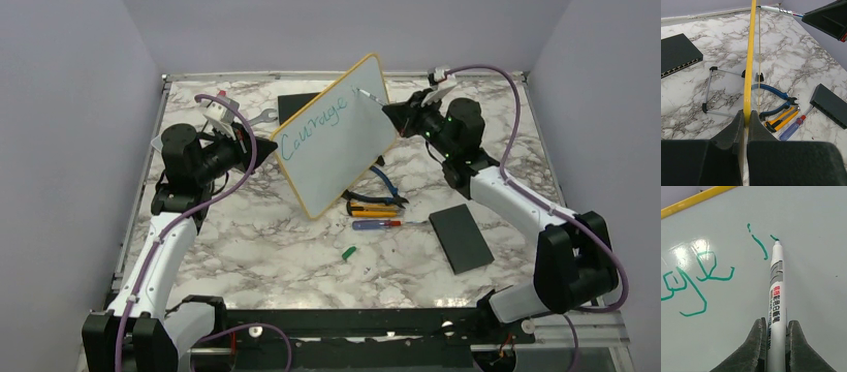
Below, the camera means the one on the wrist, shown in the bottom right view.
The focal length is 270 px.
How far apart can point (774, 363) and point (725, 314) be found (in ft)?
0.477

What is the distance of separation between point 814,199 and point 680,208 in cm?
10.0

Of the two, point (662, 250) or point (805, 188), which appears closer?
point (805, 188)

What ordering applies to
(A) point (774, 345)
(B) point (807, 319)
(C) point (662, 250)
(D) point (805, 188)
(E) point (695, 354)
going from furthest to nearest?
1. (E) point (695, 354)
2. (B) point (807, 319)
3. (C) point (662, 250)
4. (D) point (805, 188)
5. (A) point (774, 345)

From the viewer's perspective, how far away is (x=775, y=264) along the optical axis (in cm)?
18.3

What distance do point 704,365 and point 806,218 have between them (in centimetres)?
17.4

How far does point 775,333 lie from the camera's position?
5.14 inches

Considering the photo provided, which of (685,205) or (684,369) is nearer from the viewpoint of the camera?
(685,205)

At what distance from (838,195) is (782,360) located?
0.470 feet

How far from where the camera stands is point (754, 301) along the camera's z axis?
0.244 m

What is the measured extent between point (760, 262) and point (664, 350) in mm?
129

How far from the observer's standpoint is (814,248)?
0.723 feet

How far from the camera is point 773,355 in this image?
4.50 inches

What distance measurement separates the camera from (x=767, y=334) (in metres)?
0.132

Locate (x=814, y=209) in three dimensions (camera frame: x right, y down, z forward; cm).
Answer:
(4.6, -5.4, 20.7)

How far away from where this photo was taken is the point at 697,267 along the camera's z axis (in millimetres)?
232

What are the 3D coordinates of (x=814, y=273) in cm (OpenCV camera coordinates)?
(5.2, -0.4, 23.0)

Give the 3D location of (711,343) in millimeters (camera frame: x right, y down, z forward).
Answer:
(-40, 62, 265)

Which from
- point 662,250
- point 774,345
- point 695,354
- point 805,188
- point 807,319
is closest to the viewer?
point 774,345

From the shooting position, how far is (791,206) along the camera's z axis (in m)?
0.208

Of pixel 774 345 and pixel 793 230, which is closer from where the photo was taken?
pixel 774 345

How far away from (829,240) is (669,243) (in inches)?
5.03

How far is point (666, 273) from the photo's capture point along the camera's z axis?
23.6 centimetres
